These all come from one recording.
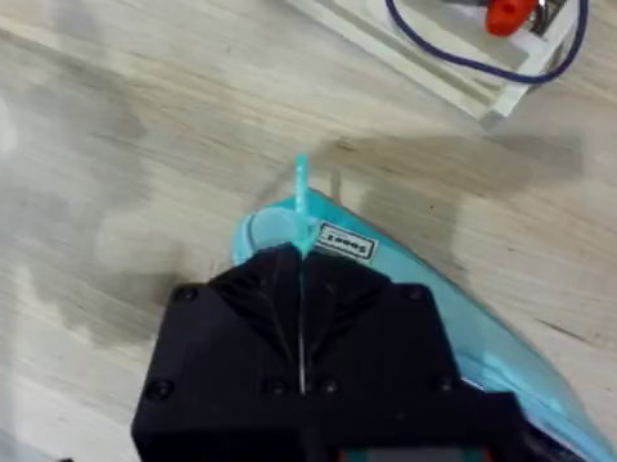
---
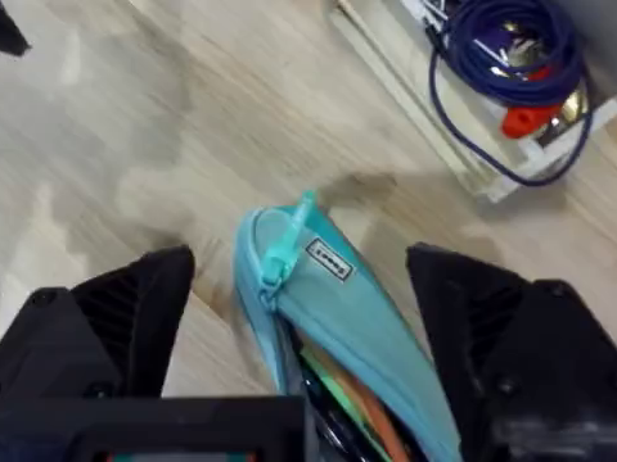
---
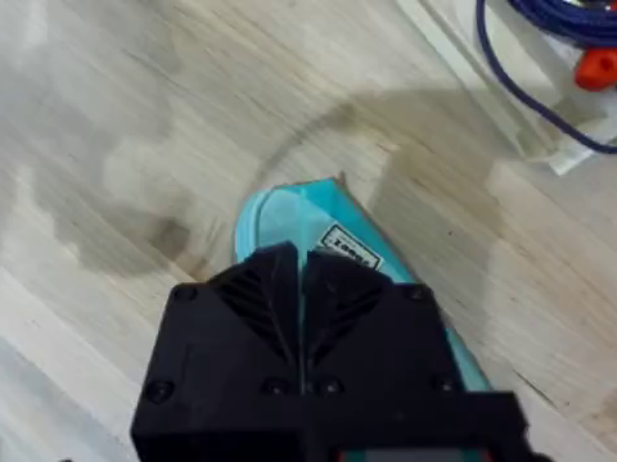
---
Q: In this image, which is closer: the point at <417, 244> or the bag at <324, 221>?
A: The bag at <324, 221>
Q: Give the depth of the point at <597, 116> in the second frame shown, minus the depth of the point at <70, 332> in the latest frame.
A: -5.0 cm
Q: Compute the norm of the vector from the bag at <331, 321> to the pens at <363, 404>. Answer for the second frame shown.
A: About 8.5 cm
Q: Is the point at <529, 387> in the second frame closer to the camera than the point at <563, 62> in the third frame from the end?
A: Yes
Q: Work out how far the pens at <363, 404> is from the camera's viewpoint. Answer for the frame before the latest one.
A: About 30.6 cm
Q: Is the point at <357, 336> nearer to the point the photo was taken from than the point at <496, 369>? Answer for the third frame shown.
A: Yes
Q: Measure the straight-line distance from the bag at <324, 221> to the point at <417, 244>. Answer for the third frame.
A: About 7.3 cm
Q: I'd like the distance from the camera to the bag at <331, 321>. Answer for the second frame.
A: About 25.5 cm
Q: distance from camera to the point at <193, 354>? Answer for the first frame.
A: About 14.4 cm
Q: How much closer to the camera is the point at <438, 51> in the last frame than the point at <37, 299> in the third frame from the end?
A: 6.8 cm
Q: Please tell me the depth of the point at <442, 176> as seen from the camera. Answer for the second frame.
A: About 33.9 cm
